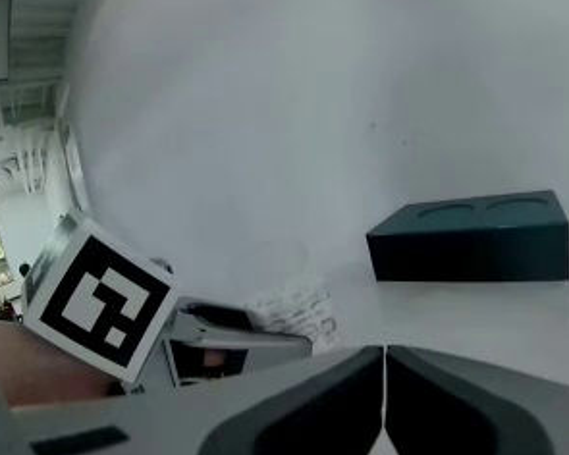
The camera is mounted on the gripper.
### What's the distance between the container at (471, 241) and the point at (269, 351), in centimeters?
Around 23.2cm

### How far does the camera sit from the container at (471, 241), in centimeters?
Around 27.1cm

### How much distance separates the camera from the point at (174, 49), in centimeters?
Around 85.3cm

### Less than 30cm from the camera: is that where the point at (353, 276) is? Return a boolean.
False

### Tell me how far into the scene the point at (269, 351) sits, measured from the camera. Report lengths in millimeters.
Around 216mm

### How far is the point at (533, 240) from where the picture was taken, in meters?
Around 0.222m

